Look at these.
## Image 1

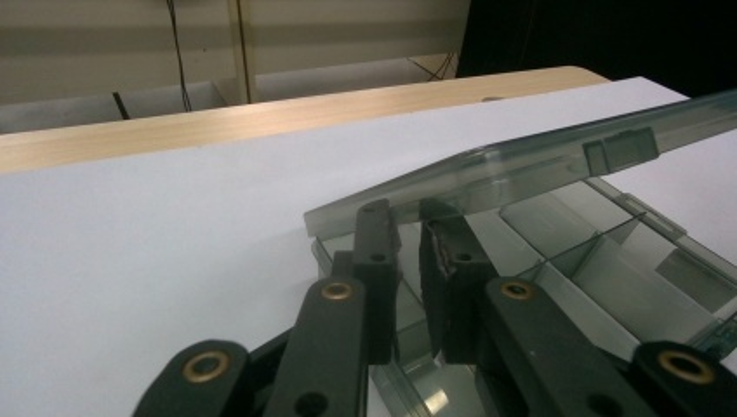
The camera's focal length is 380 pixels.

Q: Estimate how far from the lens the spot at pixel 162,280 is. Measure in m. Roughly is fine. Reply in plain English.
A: Roughly 0.21 m.
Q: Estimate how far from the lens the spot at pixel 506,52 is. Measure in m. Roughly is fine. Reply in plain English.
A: The depth is 1.39 m.
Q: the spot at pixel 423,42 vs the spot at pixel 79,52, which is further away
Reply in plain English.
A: Looks like the spot at pixel 423,42.
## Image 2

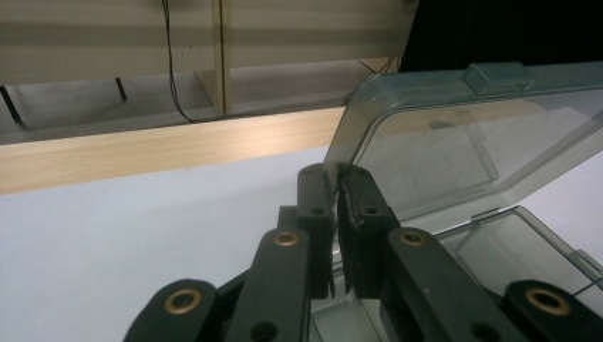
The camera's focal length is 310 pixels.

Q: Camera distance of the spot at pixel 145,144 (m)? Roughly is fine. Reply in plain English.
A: Depth: 0.33 m.
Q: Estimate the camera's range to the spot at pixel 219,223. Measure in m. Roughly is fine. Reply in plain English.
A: 0.24 m.
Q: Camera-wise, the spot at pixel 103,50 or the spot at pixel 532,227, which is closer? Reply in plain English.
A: the spot at pixel 532,227
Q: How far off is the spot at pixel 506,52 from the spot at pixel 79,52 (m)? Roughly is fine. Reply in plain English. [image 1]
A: Around 1.39 m.
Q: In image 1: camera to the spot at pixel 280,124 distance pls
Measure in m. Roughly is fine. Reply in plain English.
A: It's about 0.39 m away.
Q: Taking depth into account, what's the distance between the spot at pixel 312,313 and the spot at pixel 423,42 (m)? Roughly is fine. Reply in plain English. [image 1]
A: About 1.79 m, straight-line.
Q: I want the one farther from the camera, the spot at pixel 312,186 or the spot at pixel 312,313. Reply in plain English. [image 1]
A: That's the spot at pixel 312,186.
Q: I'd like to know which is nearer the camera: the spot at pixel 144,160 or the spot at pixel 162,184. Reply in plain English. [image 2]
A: The spot at pixel 162,184 is closest.
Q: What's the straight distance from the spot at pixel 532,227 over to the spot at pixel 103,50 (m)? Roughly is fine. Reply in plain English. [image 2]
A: I get 1.35 m.
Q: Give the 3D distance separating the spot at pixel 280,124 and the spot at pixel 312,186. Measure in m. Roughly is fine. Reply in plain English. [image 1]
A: It comes to 0.14 m.
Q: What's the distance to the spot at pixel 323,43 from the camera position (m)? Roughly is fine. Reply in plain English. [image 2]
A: It's about 1.51 m away.
